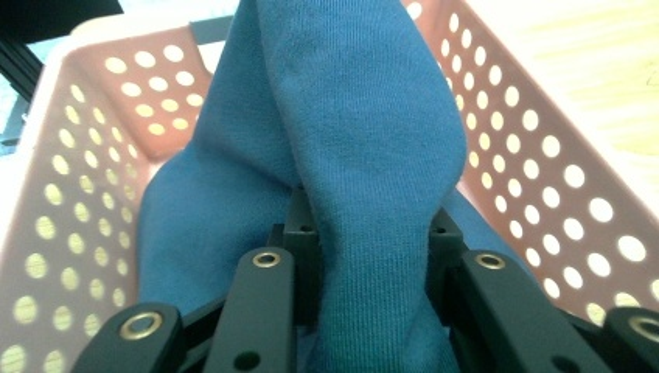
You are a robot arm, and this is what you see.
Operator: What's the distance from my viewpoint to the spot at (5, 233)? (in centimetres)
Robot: approx. 11.0 centimetres
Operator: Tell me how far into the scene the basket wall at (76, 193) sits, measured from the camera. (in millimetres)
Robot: approx. 147 millimetres
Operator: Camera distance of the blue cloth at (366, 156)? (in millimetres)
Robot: approx. 78 millimetres
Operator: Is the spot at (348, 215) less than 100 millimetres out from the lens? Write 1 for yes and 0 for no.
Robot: 1
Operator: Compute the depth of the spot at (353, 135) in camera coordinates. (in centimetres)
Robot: approx. 8.0 centimetres
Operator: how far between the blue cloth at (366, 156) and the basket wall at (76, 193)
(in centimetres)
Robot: approx. 13.8 centimetres
